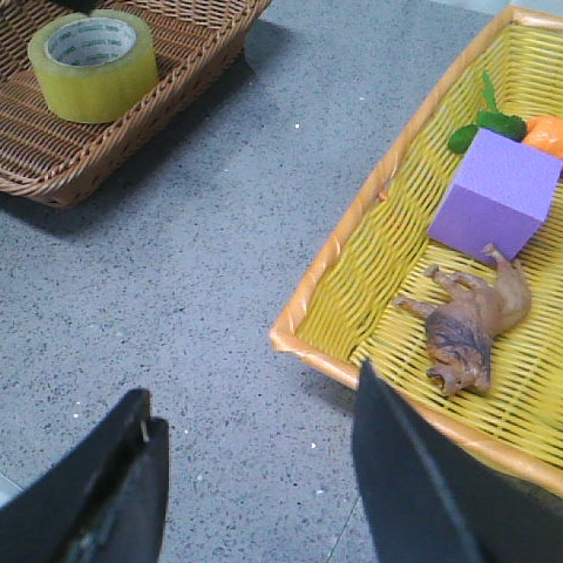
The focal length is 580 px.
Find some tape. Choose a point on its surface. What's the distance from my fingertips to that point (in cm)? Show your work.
Where the fingertips would meet: pixel (259, 426), depth ~ 11.7 cm
Tape: pixel (93, 43), depth ~ 55.2 cm
Forward = object depth - fingertip depth = 55.2 - 11.7 = 43.5 cm
Right of the fingertips ~ -14.7 cm
Down from the fingertips ~ -24.4 cm
Straight-line distance = sqrt(forward**2 + right**2 + down**2) = sqrt(43.5**2 + (-14.7)**2 + (-24.4)**2) = 52.0 cm
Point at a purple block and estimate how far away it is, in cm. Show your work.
Position in the image: (500, 194)
Edges: (472, 256), (525, 145)
Apparent size = sqrt((525 - 472)**2 + (256 - 145)**2) = 123 px
Physical size ~ 8.2 cm
Depth = focal length * physical size / apparent size = 580 * 8.2 / 123 = 38.7 cm
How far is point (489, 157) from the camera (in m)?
0.391
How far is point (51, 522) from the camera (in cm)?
7.0
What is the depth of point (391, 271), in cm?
40.1
